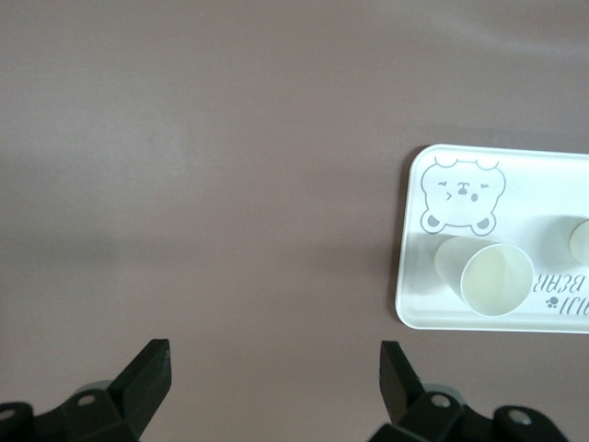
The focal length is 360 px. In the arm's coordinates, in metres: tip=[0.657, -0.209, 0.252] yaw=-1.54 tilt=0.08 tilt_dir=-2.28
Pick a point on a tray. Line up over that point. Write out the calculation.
Tray: pixel (525, 200)
Spot straight below the gripper: (276, 247)
Gap right in the picture ≈ 0.299 m
Gap up in the picture ≈ 0.048 m
Picture right, in the arm's axes = (cos(yaw), sin(yaw)) = (cos(-1.54), sin(-1.54)) = (0.031, -1.000)
Picture up, in the arm's axes = (-sin(yaw), cos(yaw)) = (1.000, 0.031)
Move = gap right × picture right + gap up × picture up = 0.299 × (0.031, -1.000) + 0.048 × (1.000, 0.031) = (0.057, -0.298) m
Goal = tip + move = (0.657, -0.209) + (0.057, -0.298) = (0.714, -0.507) m
Length of the move = √(0.057² + (-0.298)²) = 0.303 m
Lined up before the move (within 0.02 m)? 0.303 ≥ 0.02, so no
